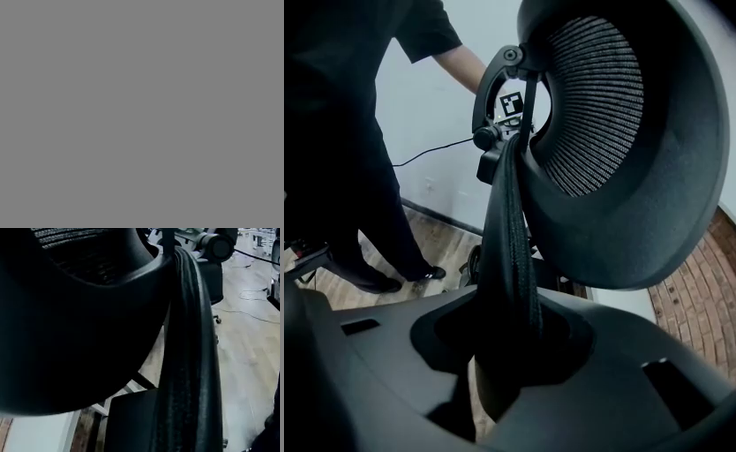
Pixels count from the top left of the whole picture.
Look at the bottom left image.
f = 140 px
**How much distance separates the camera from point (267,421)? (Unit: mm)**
Approx. 583 mm

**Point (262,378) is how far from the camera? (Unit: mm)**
Approx. 851 mm

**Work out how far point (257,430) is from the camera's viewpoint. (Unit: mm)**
Approx. 596 mm

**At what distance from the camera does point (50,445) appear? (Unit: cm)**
Approx. 39.6 cm

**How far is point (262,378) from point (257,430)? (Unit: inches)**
Approx. 17.6 in

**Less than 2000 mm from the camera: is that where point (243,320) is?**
Yes

